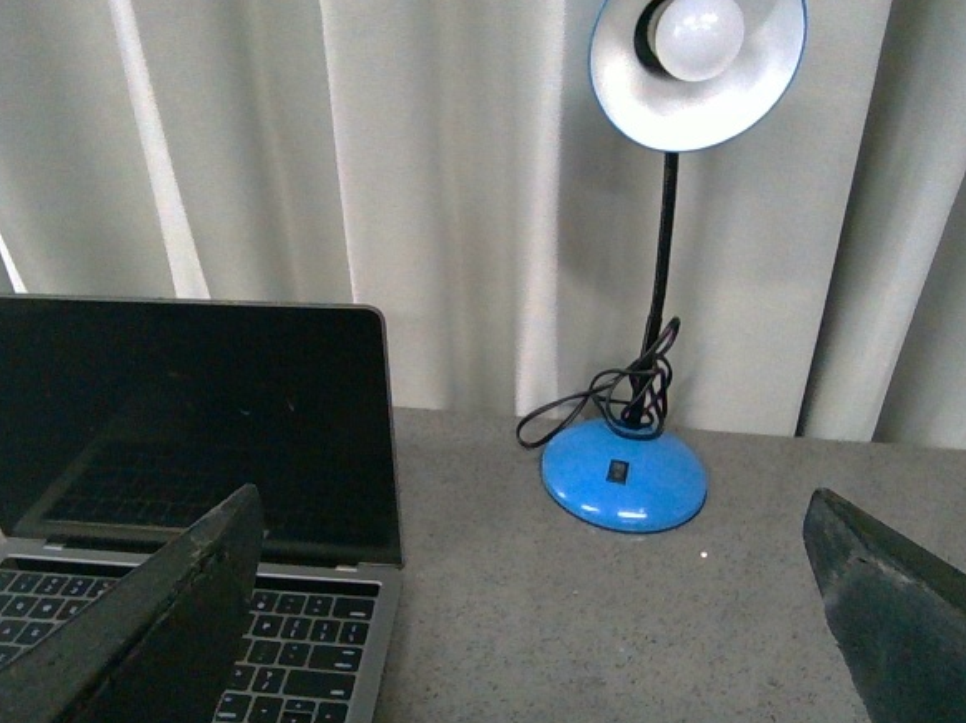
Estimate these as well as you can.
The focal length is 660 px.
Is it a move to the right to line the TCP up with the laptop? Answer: no
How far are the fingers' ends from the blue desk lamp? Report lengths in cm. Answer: The fingertips are 35.7 cm from the blue desk lamp.
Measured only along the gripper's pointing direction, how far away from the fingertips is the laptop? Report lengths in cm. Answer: Estimated 25.9 cm.
